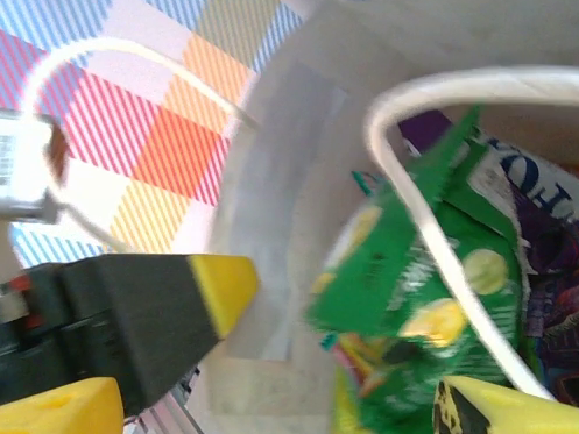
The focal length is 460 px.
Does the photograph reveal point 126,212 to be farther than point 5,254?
Yes

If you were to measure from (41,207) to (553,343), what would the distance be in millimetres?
234

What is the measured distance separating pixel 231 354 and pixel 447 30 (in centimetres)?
16.3

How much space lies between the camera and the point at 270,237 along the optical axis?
0.24 metres

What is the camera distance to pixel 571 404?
210 millimetres

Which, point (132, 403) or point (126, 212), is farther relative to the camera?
point (126, 212)

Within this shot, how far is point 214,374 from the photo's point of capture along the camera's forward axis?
0.19m

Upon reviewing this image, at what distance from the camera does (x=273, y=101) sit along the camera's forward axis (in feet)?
0.74

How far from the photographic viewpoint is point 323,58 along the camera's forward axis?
0.729 ft

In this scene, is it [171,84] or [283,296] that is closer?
[283,296]

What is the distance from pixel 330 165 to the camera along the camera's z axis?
254 mm

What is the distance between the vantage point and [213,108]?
1.794ft

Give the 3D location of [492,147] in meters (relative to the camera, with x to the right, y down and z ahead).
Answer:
(0.100, -0.035, 0.231)

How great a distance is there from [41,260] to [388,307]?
45.7 centimetres

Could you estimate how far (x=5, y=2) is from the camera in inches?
15.10

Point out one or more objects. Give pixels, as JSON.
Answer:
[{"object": "white cord handle", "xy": [429, 226]}]

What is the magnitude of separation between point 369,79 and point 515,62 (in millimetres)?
69

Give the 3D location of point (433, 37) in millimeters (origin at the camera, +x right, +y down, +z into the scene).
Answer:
(62, -77, 200)
